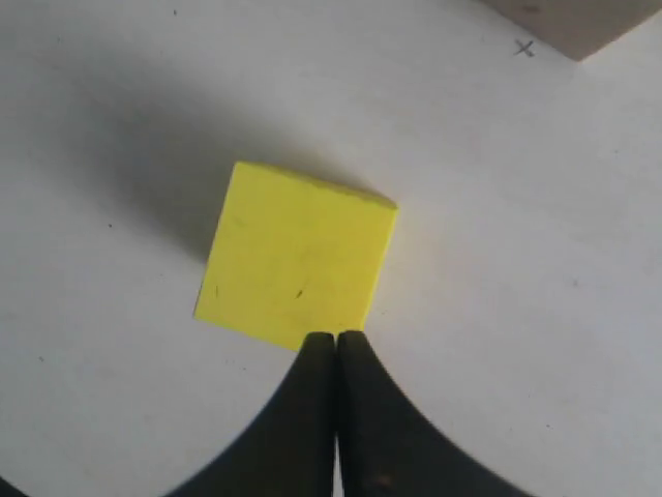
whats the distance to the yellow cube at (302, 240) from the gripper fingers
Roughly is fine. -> The gap is 6 centimetres.
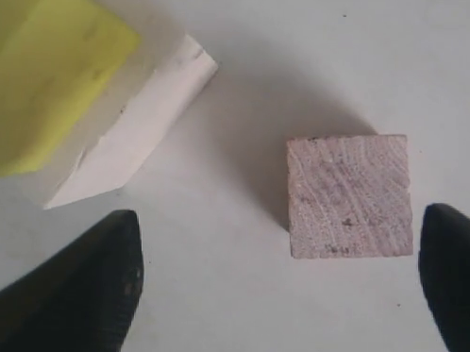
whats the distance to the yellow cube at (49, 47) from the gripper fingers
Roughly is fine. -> The gap is 8 centimetres.
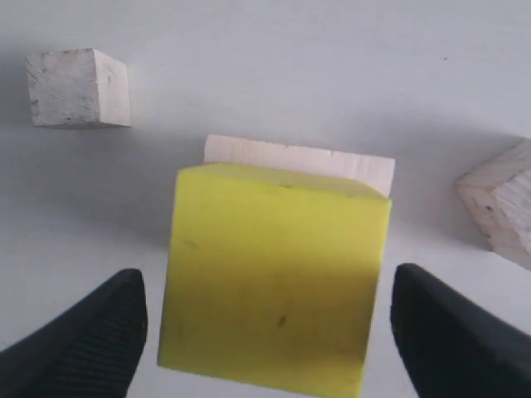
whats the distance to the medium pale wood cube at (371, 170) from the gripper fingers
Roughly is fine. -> The gap is 7 centimetres.
